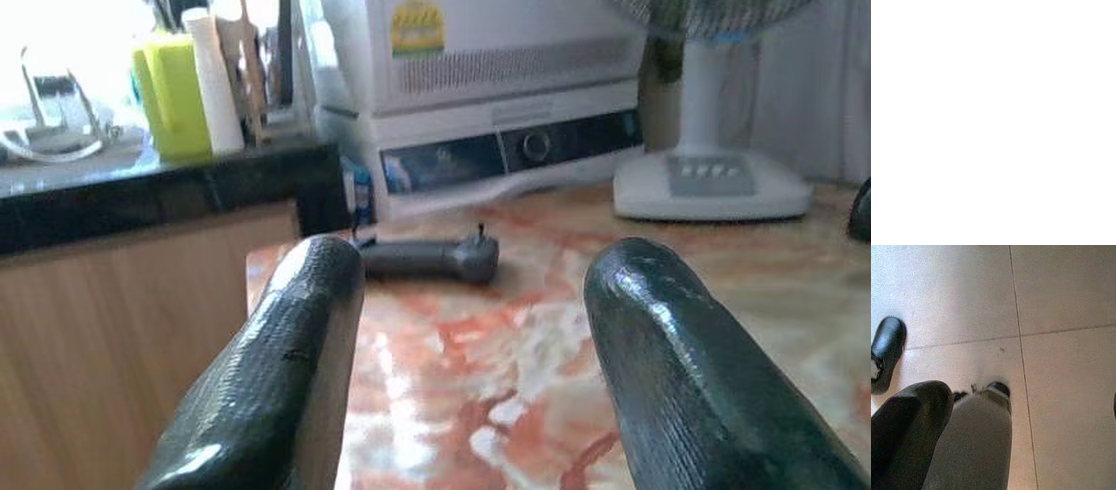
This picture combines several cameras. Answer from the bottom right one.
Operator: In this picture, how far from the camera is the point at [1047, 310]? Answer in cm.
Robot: About 59.7 centimeters.
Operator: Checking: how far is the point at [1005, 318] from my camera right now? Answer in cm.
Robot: Somewhere near 60.8 centimeters.
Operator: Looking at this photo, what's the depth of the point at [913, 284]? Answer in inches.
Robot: It's roughly 24.7 inches from the lens.
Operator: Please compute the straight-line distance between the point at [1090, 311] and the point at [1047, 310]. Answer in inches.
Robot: It's about 4.1 inches.
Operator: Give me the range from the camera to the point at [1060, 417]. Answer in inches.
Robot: Somewhere near 24.1 inches.
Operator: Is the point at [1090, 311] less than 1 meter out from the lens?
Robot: yes
